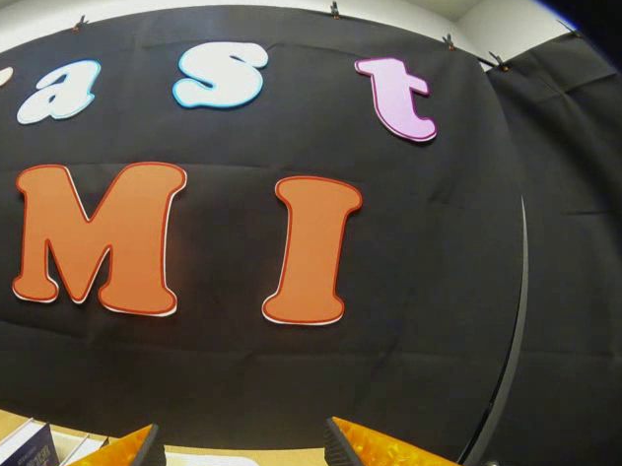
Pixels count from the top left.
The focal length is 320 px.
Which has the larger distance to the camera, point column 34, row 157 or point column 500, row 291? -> point column 500, row 291
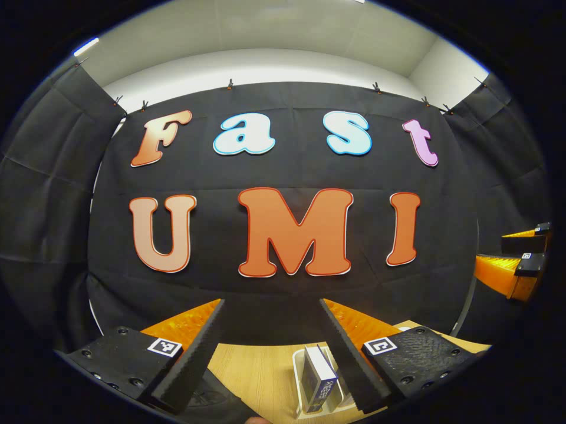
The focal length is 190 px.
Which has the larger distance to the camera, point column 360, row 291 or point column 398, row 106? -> point column 398, row 106
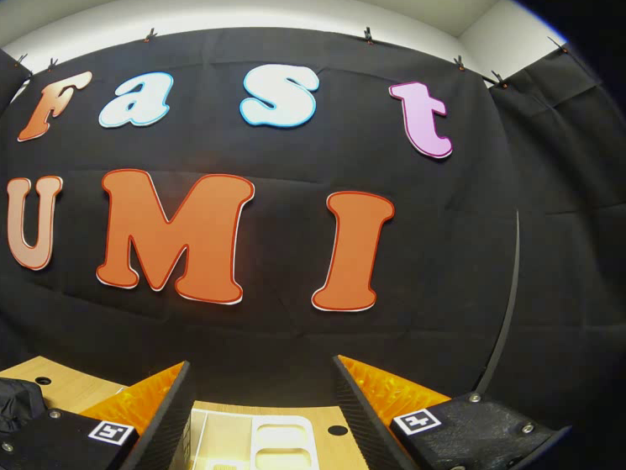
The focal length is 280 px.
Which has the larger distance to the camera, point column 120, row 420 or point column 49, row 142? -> point column 49, row 142
